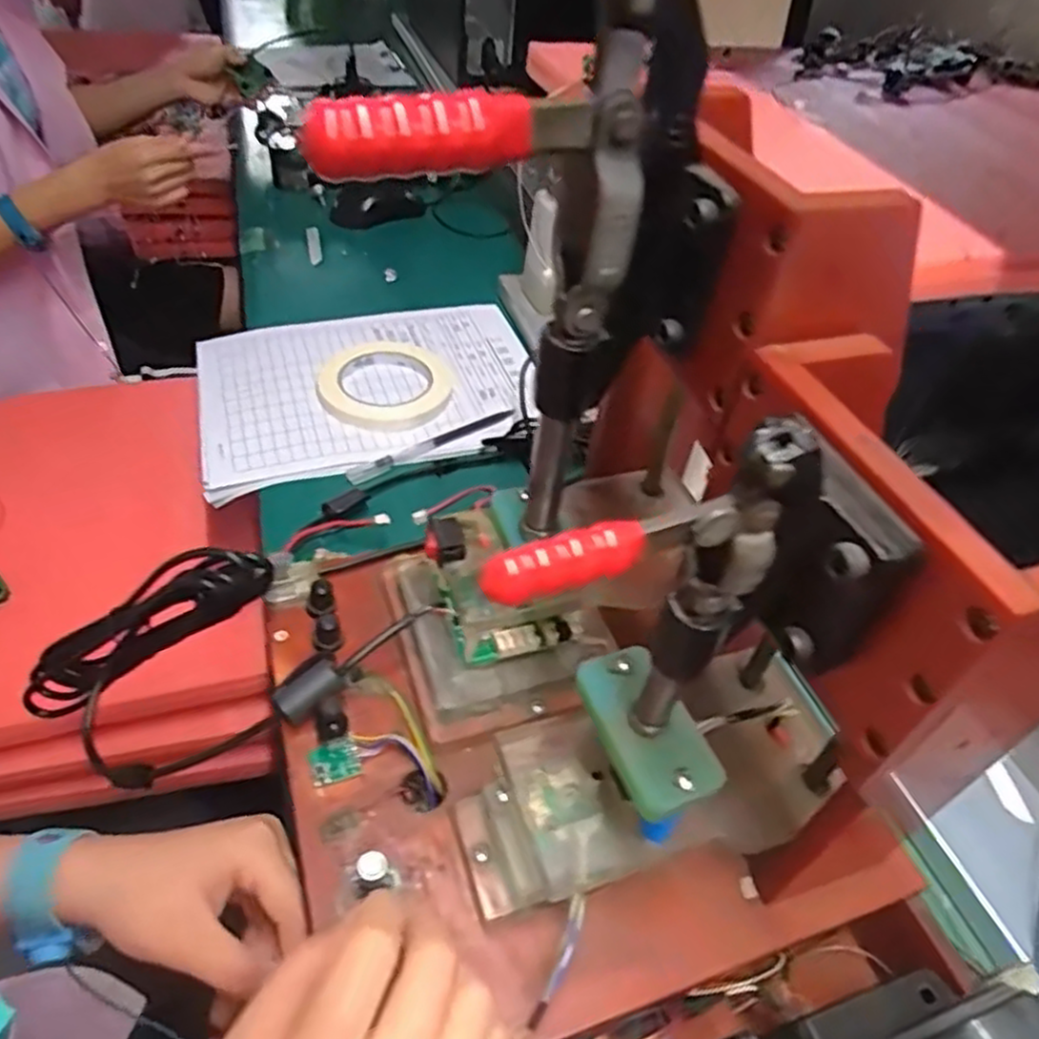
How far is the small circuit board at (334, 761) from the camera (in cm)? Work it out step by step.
Edges: (310, 769), (359, 754)
Actual size ~ 2.3 cm
Apparent size = sqrt((359 - 310)**2 + (769 - 754)**2) = 51 px
Focal length ~ 740 px
Distance from the camera = focal length * actual size / apparent size = 740 * 2.3 / 51 = 33.4 cm
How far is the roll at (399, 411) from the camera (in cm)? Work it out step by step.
Edges: (315, 386), (453, 386)
Actual size ~ 12.1 cm
Apparent size = 453 - 315 = 138 px
Distance from the camera = focal length * actual size / apparent size = 740 * 12.1 / 138 = 64.9 cm
